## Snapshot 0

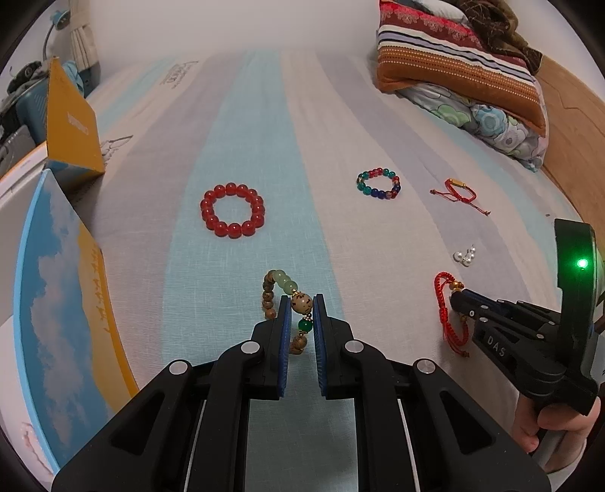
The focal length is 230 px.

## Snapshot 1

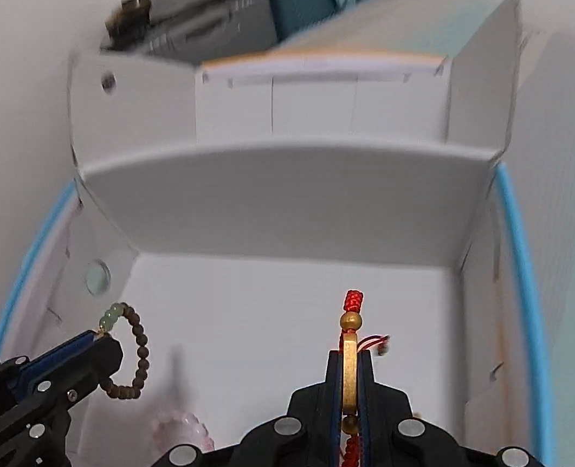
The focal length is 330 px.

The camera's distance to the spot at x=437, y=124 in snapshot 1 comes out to 14.6 in.
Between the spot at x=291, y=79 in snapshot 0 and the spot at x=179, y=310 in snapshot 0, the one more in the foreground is the spot at x=179, y=310 in snapshot 0.
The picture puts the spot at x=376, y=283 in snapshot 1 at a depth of 10.3 in.
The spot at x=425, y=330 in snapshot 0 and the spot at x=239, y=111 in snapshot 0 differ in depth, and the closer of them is the spot at x=425, y=330 in snapshot 0.
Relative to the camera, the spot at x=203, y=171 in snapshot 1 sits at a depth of 9.2 in.
